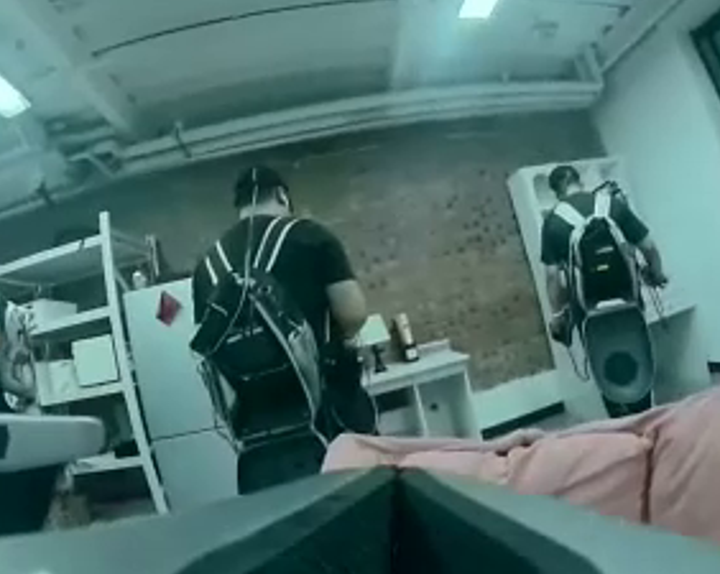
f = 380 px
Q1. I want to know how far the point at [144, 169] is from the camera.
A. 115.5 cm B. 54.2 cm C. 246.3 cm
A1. C.

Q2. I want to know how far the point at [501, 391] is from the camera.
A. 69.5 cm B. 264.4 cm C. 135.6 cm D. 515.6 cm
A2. B.

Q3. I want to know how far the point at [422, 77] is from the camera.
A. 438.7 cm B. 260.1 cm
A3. B.

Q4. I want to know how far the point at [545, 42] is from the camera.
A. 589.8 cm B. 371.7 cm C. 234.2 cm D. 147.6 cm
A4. C.

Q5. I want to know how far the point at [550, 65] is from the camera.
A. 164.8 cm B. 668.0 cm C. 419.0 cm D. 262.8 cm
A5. D.

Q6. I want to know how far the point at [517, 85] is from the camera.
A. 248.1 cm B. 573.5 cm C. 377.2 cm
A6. A.

